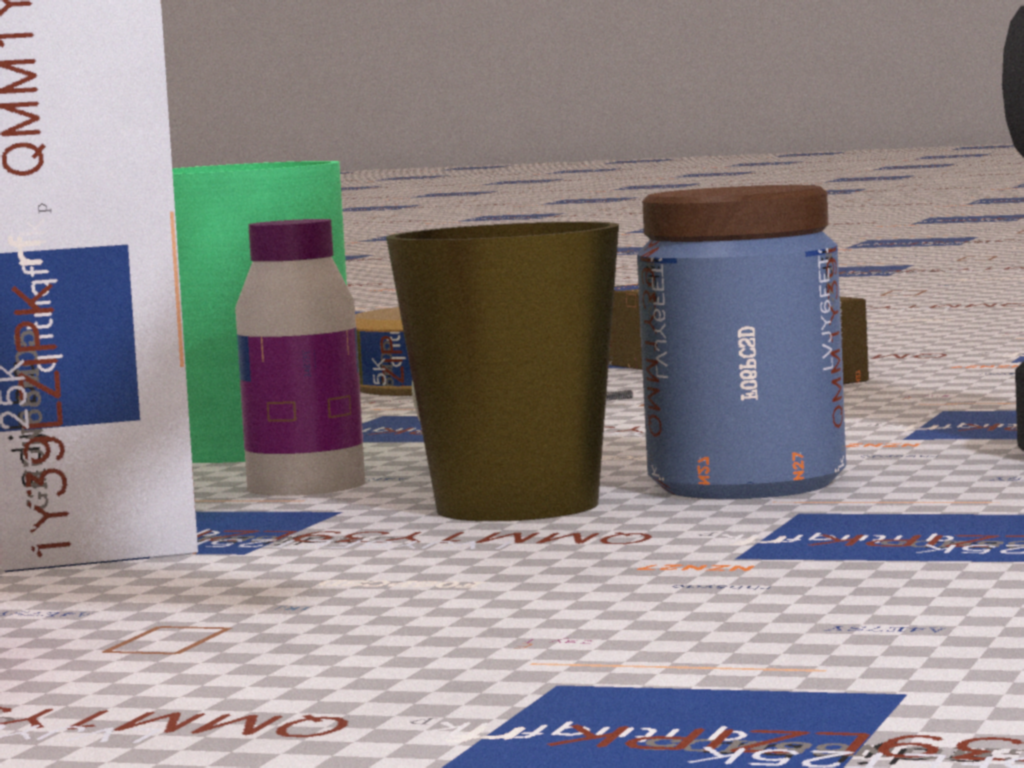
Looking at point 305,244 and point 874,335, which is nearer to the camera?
point 305,244

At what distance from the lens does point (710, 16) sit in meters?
3.955

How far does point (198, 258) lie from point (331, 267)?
3.89 inches

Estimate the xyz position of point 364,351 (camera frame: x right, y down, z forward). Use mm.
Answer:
(-68, -15, 1289)

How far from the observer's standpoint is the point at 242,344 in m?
1.004

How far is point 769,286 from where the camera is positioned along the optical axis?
92.4cm

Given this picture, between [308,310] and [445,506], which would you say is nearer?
[445,506]

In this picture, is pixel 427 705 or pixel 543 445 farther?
pixel 543 445

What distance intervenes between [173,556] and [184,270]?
0.742 feet

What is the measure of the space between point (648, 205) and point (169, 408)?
0.590 feet

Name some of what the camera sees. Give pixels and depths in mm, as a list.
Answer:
- bottle [298, 364]: 994 mm

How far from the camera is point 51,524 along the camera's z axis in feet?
2.868

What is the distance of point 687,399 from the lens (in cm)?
93.4

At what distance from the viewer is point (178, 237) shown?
1.088 meters

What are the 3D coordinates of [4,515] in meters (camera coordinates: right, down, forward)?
(-0.158, 0.041, 0.870)

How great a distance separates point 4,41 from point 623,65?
3.186 m

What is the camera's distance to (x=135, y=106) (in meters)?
0.868

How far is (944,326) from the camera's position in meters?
1.462
